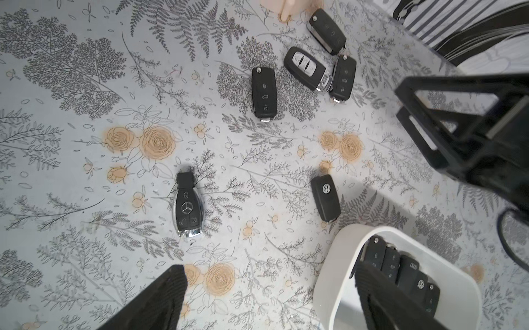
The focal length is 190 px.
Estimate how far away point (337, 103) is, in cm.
30.2
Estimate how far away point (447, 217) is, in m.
0.355
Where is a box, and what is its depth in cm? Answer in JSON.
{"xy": [328, 271], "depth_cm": 25.4}
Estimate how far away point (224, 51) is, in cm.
25.7
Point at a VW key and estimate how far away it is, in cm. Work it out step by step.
Location: (326, 198)
Edge pixels: (319, 176), (332, 221)
Apparent span = √((332 - 319)² + (221 - 176)²) = 47 px
True span ≈ 6.6 cm
Distance = focal length · true span / apparent span = 190 · 6.6 / 47 = 26.7 cm
